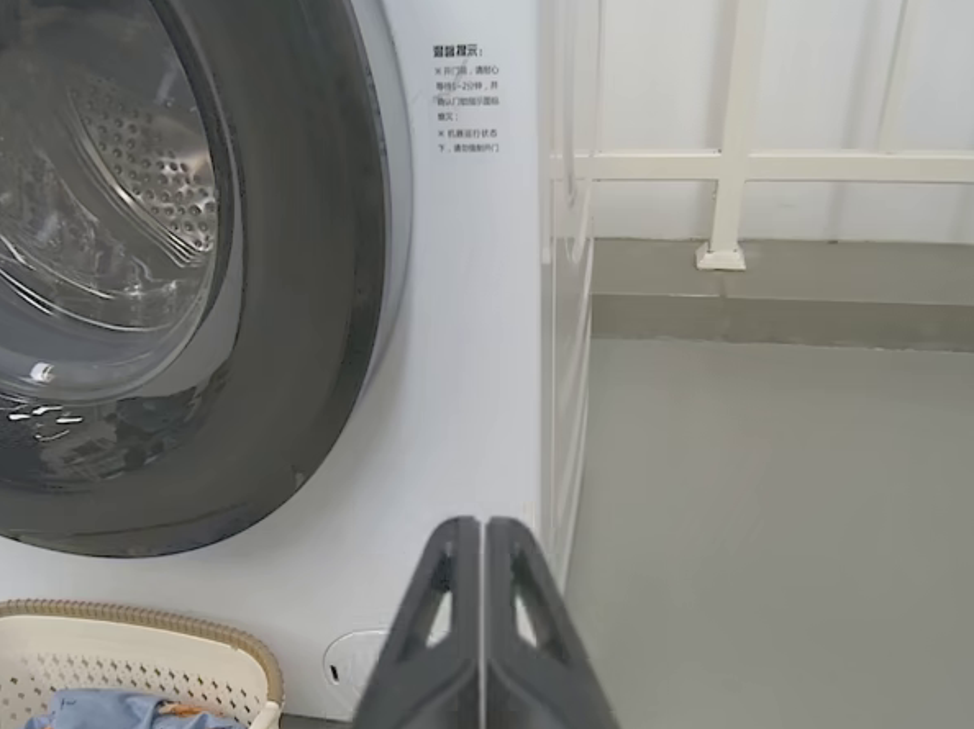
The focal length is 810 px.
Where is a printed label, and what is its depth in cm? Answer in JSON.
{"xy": [468, 76], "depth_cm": 32.9}
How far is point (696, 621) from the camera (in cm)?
66.3
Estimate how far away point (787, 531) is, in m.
0.748
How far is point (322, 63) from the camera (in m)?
0.297
